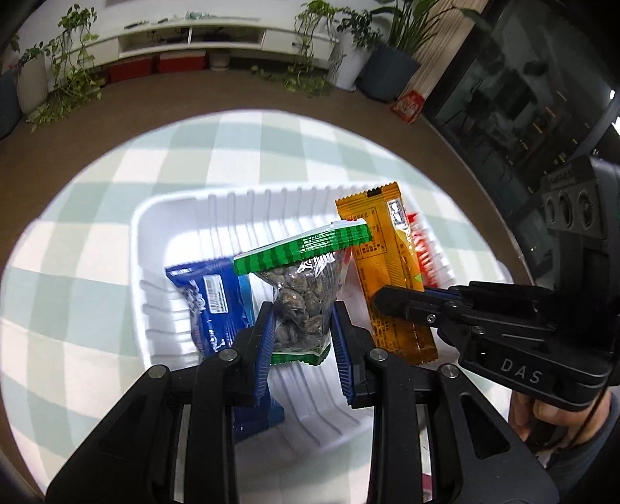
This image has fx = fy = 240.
- the spot at pixel <316, 297> distance to camera: 4 inches
- the spot at pixel <145, 341> distance to camera: 4 inches
- the spot at pixel <138, 302> distance to camera: 4 inches
- the spot at pixel <344, 94> distance to camera: 63 inches
- the spot at pixel <133, 276> distance to camera: 5 inches
- the spot at pixel <336, 333> distance to camera: 4 inches
- 3D dist the spot at pixel <133, 276> to the spot at pixel <336, 333>: 5 inches
